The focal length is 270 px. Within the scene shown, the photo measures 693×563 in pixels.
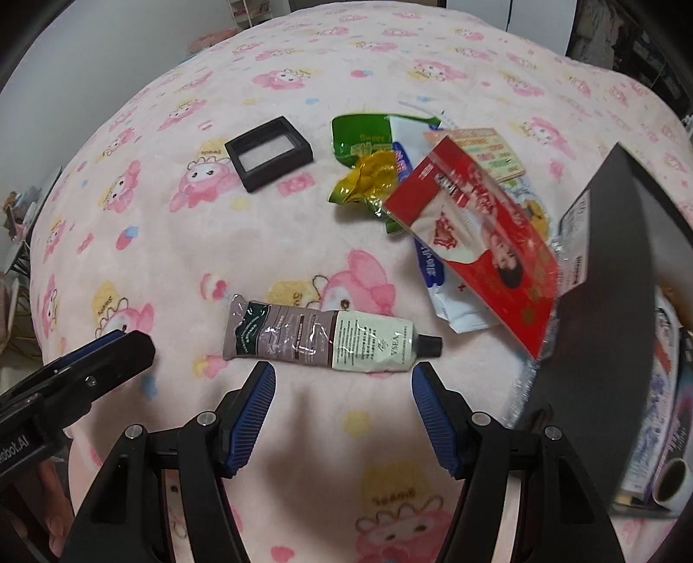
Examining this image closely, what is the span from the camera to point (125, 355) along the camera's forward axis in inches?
5.06

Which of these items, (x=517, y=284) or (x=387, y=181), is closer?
(x=517, y=284)

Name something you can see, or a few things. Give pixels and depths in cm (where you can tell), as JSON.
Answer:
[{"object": "blue-white pack", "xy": [433, 264]}, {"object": "red packet", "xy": [477, 225], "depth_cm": 14.1}, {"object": "squeezed cream tube", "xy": [329, 340], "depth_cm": 16.3}, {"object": "black box", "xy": [607, 329]}, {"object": "small black square case", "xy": [269, 153], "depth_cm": 22.2}]

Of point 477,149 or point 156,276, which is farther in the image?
point 156,276

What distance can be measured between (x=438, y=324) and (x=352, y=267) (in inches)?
2.76

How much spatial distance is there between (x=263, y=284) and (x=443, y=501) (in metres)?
0.190

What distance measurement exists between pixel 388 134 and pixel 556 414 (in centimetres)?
25.2

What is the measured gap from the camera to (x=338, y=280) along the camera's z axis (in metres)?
0.183

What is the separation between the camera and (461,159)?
5.90 inches

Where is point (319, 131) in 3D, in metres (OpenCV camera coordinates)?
(-0.025, -0.172, 0.239)

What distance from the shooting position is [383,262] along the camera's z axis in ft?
0.607

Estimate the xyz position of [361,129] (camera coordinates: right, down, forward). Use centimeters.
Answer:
(1.8, -15.6, 21.5)

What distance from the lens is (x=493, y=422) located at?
0.071 m

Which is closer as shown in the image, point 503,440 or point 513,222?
point 503,440

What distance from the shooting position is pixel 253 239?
0.197 m

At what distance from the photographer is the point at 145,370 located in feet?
0.533

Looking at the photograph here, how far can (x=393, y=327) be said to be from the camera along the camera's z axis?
0.529ft

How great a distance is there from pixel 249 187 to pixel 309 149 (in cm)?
6.4
